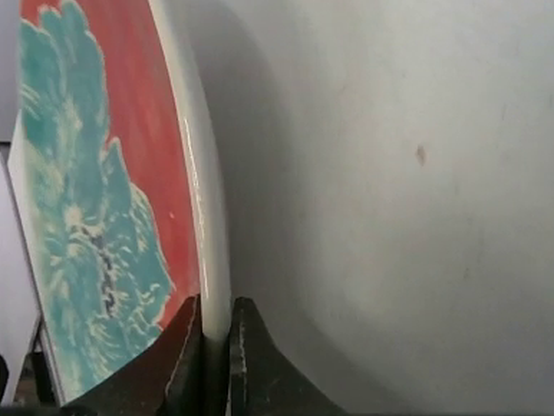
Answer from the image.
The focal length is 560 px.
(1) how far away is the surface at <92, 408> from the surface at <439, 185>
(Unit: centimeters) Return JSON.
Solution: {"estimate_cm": 8.4}
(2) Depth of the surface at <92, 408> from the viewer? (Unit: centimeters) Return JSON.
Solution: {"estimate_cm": 7.5}
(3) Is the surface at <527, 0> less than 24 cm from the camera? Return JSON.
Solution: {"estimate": true}
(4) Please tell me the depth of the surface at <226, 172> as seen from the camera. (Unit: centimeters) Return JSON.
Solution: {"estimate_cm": 19.1}
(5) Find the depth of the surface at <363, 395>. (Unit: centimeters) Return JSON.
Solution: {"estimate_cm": 13.7}
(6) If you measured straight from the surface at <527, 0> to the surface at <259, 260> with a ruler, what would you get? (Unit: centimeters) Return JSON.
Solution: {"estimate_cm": 9.9}
